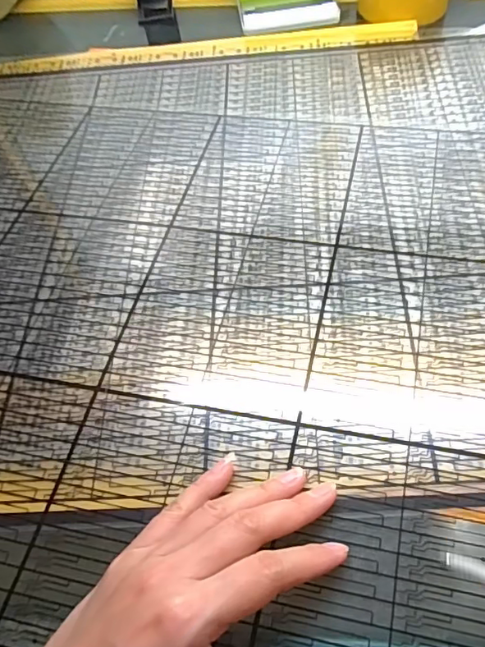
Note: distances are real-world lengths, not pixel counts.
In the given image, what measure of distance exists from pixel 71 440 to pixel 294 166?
26.1 centimetres

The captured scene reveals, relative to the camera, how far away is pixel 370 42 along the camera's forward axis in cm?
50.2

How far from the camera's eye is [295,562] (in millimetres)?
217

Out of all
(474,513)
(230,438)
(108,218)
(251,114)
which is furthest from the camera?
(251,114)

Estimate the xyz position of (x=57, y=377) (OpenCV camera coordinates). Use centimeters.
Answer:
(-11.2, 3.4, 32.5)

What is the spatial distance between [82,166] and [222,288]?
0.615 feet

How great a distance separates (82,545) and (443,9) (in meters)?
0.579

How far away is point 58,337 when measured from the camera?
13.46 inches

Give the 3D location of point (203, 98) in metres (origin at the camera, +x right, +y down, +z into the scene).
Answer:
(-0.033, -0.200, 0.482)

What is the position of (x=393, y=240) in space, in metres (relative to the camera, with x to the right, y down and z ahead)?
(0.106, -0.057, 0.355)

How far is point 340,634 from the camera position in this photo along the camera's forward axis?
0.744 ft

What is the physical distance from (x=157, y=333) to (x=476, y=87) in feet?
1.146

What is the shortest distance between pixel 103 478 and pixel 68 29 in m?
0.602

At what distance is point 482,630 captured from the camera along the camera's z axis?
21.8cm

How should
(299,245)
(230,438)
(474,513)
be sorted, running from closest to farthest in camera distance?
1. (474,513)
2. (230,438)
3. (299,245)

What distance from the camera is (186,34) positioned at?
25.04 inches

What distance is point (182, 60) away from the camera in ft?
1.716

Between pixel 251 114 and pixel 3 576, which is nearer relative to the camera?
pixel 3 576

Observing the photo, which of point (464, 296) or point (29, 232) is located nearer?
point (464, 296)

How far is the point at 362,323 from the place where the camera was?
1.041 ft

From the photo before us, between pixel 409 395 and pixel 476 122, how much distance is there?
26.2cm

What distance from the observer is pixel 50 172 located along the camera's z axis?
1.467 ft
